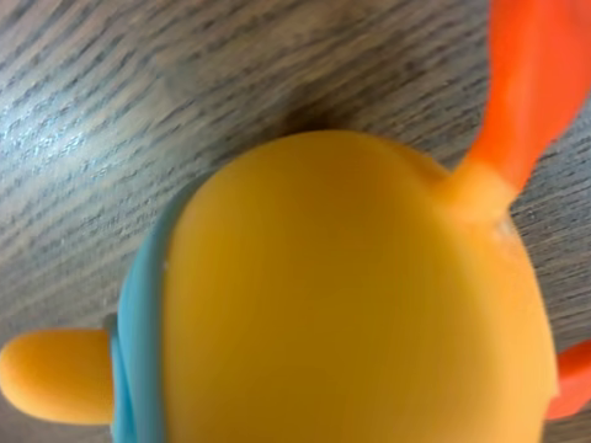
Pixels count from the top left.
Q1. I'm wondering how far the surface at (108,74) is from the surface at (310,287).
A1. 5.3 cm.

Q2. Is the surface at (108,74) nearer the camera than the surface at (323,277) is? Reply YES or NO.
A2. NO.

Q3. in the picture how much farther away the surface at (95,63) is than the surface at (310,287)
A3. 2.3 cm.

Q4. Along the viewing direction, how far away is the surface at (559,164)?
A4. 7.2 cm.

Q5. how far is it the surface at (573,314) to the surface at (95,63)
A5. 10.7 cm.

